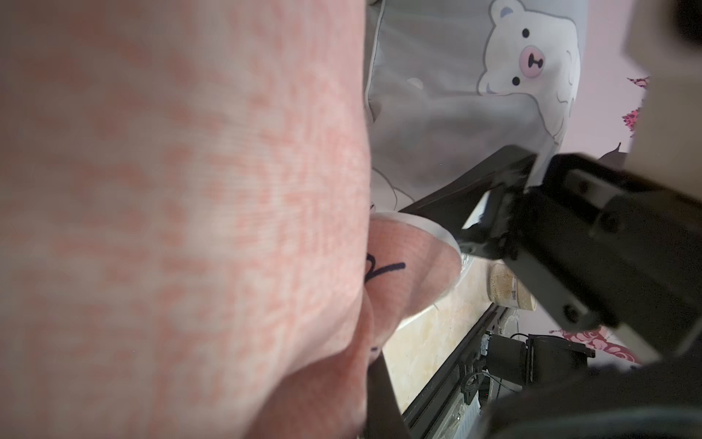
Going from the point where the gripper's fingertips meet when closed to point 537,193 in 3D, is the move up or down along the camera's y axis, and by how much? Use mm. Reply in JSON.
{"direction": "up", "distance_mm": 61}

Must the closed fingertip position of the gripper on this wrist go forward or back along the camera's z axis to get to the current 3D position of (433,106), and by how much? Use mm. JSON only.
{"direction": "forward", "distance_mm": 90}

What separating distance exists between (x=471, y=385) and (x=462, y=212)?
0.376 metres

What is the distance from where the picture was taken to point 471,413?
0.388 m

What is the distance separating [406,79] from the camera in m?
0.194

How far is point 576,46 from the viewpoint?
203mm

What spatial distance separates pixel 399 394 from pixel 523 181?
0.246 meters

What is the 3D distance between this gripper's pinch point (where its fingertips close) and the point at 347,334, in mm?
29

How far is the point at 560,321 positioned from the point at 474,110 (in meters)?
0.138

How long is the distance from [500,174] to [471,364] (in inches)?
14.93

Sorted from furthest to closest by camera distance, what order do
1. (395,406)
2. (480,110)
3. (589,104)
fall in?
1. (589,104)
2. (480,110)
3. (395,406)

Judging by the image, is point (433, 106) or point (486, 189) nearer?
point (486, 189)

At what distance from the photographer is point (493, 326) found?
486 millimetres

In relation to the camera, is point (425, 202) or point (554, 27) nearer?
point (425, 202)

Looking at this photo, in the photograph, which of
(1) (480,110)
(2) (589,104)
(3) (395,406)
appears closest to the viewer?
(3) (395,406)

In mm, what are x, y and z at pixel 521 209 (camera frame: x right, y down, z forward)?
(93, -2, 135)

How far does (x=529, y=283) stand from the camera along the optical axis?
0.132 metres

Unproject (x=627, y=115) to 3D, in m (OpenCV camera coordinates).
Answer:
(0.560, -0.188, 0.496)

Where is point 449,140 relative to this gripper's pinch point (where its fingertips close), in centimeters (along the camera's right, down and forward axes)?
(7.4, -10.2, 9.0)

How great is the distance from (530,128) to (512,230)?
0.099m

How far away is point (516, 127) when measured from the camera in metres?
0.187

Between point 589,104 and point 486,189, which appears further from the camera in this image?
point 589,104

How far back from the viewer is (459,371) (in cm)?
37.2

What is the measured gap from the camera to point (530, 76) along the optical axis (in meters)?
0.186

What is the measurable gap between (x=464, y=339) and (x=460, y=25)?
1.335ft

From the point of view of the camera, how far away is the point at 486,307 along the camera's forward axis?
497 mm

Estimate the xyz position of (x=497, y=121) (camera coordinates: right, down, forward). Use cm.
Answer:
(10.9, -6.5, 18.4)
